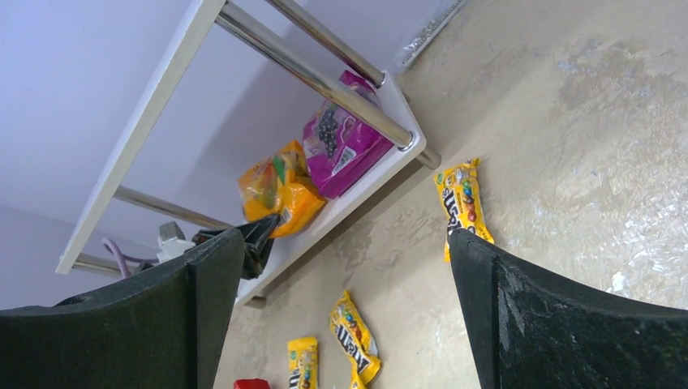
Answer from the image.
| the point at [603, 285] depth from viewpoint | 30 centimeters |
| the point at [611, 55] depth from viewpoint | 37 centimeters |
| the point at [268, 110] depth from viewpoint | 73 centimeters |
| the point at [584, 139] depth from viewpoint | 36 centimeters |
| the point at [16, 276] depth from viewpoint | 74 centimeters |
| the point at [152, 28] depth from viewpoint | 58 centimeters |
